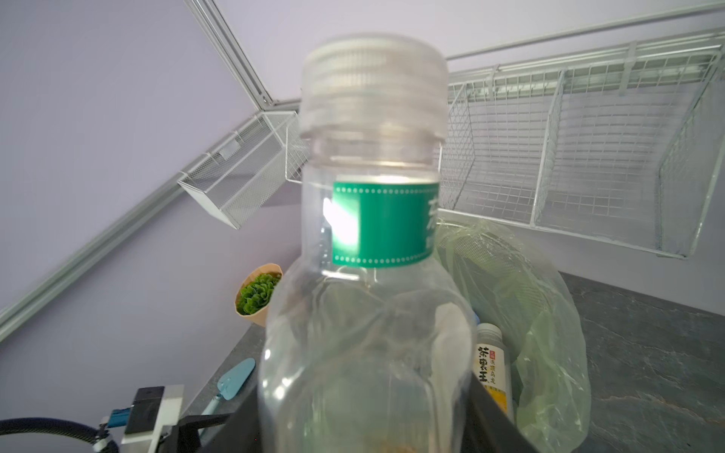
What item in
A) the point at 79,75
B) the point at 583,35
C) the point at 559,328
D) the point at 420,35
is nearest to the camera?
the point at 559,328

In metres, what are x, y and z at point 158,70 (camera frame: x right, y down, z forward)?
(-0.430, -0.286, 0.524)

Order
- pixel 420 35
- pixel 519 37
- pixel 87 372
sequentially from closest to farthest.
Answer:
1. pixel 519 37
2. pixel 420 35
3. pixel 87 372

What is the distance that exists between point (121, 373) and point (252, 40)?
0.731 metres

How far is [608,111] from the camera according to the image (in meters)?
0.299

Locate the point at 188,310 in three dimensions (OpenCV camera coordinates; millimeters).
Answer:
(-438, 213, 627)

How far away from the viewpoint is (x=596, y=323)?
1.447 feet

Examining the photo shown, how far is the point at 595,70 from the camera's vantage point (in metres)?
0.265

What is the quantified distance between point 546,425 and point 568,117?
32.7cm

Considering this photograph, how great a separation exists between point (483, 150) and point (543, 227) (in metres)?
0.213

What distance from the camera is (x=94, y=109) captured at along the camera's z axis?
466 mm

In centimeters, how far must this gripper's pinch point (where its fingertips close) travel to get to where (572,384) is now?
19.2

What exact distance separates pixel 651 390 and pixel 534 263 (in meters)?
0.331

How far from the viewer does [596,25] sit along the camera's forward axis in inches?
10.06

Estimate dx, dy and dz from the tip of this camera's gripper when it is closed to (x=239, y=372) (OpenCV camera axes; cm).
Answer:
(-31.3, 30.6, 53.2)

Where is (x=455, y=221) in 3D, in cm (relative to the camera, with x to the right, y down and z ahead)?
(11.3, 0.3, 32.2)

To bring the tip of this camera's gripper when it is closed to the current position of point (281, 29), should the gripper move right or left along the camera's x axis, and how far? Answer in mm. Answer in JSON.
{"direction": "left", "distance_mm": 162}

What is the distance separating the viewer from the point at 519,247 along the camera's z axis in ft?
0.893

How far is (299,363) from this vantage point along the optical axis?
66 mm

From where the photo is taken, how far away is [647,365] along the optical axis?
387 mm

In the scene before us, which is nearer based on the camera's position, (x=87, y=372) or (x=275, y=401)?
(x=275, y=401)

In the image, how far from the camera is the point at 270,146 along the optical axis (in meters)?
0.698

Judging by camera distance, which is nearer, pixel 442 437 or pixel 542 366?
pixel 442 437

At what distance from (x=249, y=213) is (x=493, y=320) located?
504 mm

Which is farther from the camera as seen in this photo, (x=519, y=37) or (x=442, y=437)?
(x=519, y=37)

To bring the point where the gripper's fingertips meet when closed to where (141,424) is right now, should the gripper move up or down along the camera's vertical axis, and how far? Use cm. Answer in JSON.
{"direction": "down", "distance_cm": 15.3}

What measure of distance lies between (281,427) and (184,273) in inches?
27.29
